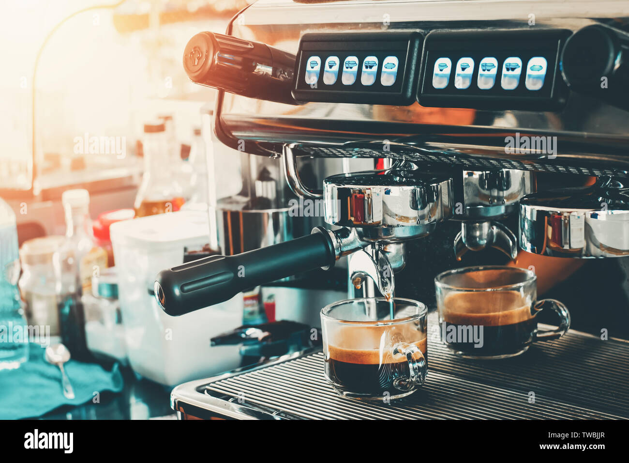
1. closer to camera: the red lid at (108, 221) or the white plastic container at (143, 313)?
The white plastic container.
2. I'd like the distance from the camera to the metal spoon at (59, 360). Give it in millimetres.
1232mm, roughly.
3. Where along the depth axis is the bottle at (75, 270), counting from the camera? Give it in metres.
Roughly 1.305m from the viewpoint.
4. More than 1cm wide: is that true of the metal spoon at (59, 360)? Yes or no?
Yes
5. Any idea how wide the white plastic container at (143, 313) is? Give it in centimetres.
It's about 13.4cm across.
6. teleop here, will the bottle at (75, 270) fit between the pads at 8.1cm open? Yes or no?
Yes
